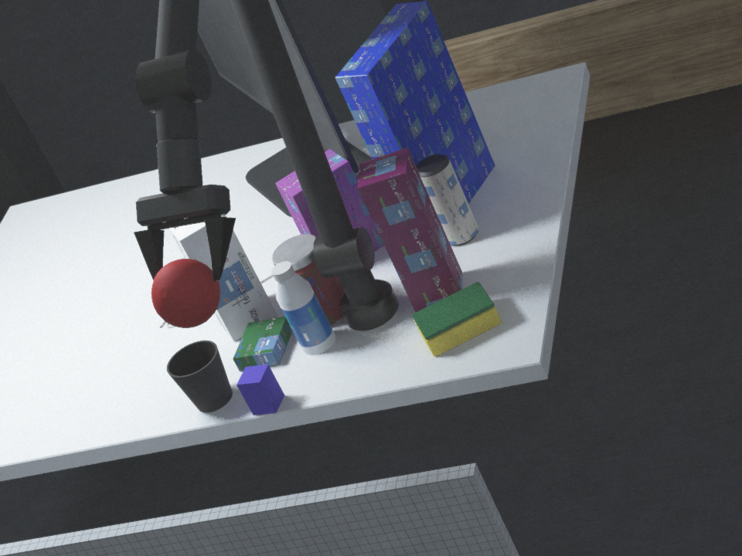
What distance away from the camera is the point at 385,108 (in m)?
2.506

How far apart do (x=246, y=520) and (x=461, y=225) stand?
704 mm

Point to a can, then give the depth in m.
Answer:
(447,198), 2.555 m

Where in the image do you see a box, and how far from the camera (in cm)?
[410, 228], 242.6 cm

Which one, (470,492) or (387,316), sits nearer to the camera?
(470,492)

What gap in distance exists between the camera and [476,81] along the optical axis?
394.0 centimetres

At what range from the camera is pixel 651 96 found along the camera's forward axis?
12.757ft

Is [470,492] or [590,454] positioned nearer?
[470,492]

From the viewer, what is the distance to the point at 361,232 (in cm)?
247.0

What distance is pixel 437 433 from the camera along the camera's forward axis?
128.72 inches

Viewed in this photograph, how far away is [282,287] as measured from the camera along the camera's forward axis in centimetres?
246.7

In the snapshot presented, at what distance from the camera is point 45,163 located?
155.24 inches

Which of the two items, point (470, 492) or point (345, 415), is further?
point (345, 415)

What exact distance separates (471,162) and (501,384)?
473 millimetres

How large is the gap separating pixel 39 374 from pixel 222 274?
0.391 metres

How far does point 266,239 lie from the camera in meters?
2.834

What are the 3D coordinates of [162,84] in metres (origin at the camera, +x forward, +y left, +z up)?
(2.040, 0.240, 0.223)

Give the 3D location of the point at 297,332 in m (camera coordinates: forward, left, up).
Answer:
(2.503, 0.104, -0.077)

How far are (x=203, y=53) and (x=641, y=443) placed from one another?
95.45 inches
